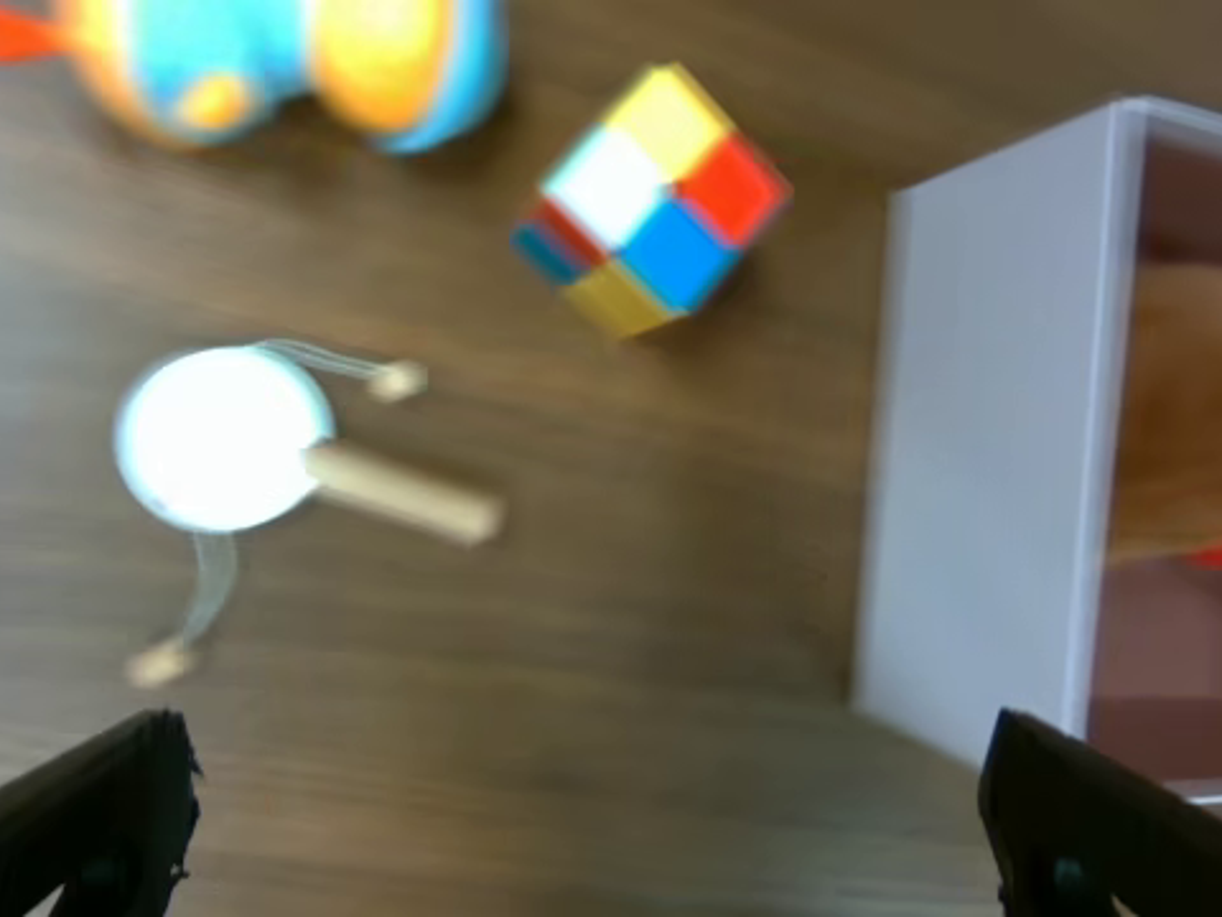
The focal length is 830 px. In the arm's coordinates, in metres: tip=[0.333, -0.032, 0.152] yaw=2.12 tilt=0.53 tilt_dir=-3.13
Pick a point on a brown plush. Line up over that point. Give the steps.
Brown plush: pixel (1220, 365)
Spot straight below the gripper: (428, 564)
Gap right in the image ≈ 0.227 m
Gap up in the image ≈ 0.065 m
Image right, in the arm's axes = (cos(yaw), sin(yaw)) = (cos(2.12), sin(2.12)) = (-0.522, 0.853)
Image up, in the arm's axes = (-sin(yaw), cos(yaw)) = (-0.853, -0.522)
Move = gap right × image right + gap up × image up = 0.227 × (-0.522, 0.853) + 0.065 × (-0.853, -0.522) = (-0.174, 0.160) m
Target = tip + move = (0.333, -0.032) + (-0.174, 0.160) = (0.159, 0.128) m
Distance to move = √((-0.174)² + 0.160²) = 0.236 m
Lined up before the move (within 0.02 m)? 0.236 ≥ 0.02, so no
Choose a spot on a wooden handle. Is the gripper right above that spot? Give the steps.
Wooden handle: pixel (362, 482)
Spot straight below the gripper: (428, 564)
Gap right in the image ≈ -0.021 m
Gap up in the image ≈ 0.026 m
Image right, in the arm's axes = (cos(yaw), sin(yaw)) = (cos(2.12), sin(2.12)) = (-0.522, 0.853)
Image up, in the arm's axes = (-sin(yaw), cos(yaw)) = (-0.853, -0.522)
Move = gap right × image right + gap up × image up = -0.021 × (-0.522, 0.853) + 0.026 × (-0.853, -0.522) = (-0.011, -0.031) m
Target = tip + move = (0.333, -0.032) + (-0.011, -0.031) = (0.322, -0.063) m
Distance to move = √((-0.011)² + (-0.031)²) = 0.033 m
Lined up (within 0.02 m)? 0.033 ≥ 0.02, so no
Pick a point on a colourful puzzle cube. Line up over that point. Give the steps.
Colourful puzzle cube: pixel (660, 194)
Spot straight below the gripper: (428, 564)
Gap right in the image ≈ 0.055 m
Gap up in the image ≈ 0.105 m
Image right, in the arm's axes = (cos(yaw), sin(yaw)) = (cos(2.12), sin(2.12)) = (-0.522, 0.853)
Image up, in the arm's axes = (-sin(yaw), cos(yaw)) = (-0.853, -0.522)
Move = gap right × image right + gap up × image up = 0.055 × (-0.522, 0.853) + 0.105 × (-0.853, -0.522) = (-0.118, -0.008) m
Target = tip + move = (0.333, -0.032) + (-0.118, -0.008) = (0.215, -0.040) m
Distance to move = √((-0.118)² + (-0.008)²) = 0.118 m
Lined up before the move (within 0.02 m)? 0.118 ≥ 0.02, so no
